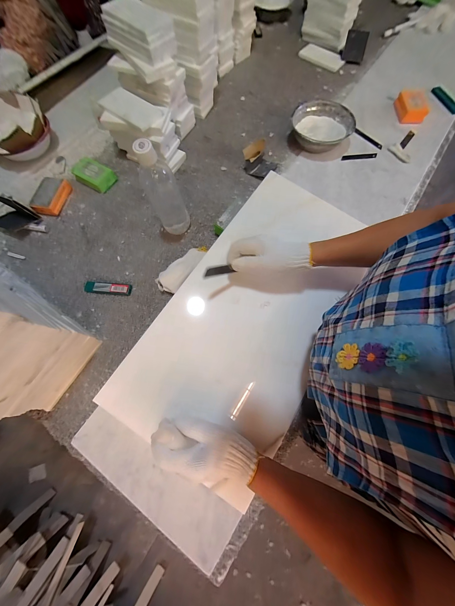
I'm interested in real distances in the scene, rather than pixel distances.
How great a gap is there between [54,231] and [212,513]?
697mm

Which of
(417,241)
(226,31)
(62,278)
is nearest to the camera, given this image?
(417,241)

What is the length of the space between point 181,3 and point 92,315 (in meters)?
0.749

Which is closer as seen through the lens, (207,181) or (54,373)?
(54,373)

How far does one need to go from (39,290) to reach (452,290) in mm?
678

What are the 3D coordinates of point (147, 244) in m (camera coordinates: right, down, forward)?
(-0.194, -0.144, 0.516)

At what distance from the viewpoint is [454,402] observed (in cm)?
12.8

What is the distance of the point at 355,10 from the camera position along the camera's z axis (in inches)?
29.56

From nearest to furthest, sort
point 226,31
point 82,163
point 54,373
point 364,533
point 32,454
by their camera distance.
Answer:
point 364,533
point 54,373
point 82,163
point 226,31
point 32,454

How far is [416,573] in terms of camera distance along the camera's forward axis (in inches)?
8.04

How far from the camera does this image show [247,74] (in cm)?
73.0

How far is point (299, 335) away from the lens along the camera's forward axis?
0.408m

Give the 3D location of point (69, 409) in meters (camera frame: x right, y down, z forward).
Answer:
(-0.299, 0.201, 0.400)

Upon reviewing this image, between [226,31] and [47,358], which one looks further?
[226,31]

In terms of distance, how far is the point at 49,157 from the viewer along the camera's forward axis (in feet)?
2.081

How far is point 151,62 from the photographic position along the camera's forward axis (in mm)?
484

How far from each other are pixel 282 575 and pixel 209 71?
1907 millimetres

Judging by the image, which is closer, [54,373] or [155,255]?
[54,373]

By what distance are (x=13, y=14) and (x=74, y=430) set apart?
53.88 inches

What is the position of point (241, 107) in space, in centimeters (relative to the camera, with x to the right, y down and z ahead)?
(4.4, -62.9, 67.9)

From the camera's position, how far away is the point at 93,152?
624 millimetres

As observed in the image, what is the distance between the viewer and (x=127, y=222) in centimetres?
53.8

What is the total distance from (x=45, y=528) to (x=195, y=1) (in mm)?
1809
